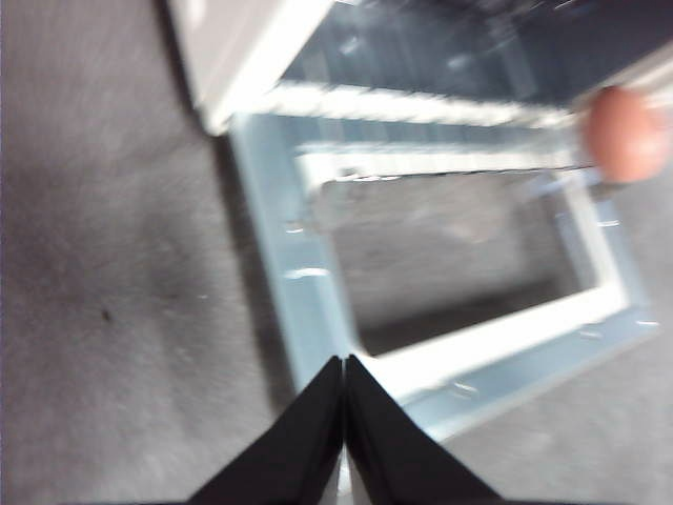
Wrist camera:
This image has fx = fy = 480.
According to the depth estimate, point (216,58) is 19.5 cm from the camera.
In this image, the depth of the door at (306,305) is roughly 20.6 cm.
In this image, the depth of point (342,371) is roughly 10.9 cm.
